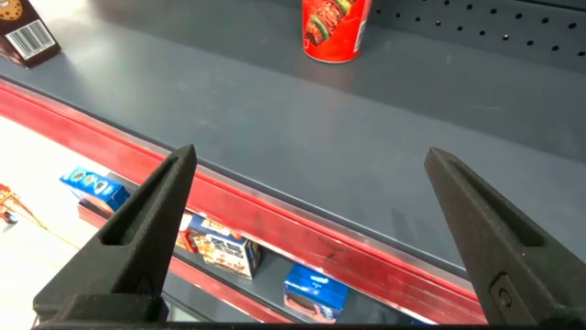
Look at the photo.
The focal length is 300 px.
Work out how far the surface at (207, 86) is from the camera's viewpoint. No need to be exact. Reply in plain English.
0.29 metres from the camera.
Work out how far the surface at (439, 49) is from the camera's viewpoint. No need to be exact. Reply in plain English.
0.35 metres from the camera.
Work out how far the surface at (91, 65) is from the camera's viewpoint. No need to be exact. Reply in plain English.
0.31 metres from the camera.
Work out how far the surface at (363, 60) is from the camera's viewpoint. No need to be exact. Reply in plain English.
0.33 metres from the camera.
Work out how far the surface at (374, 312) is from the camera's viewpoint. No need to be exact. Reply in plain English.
0.53 metres from the camera.
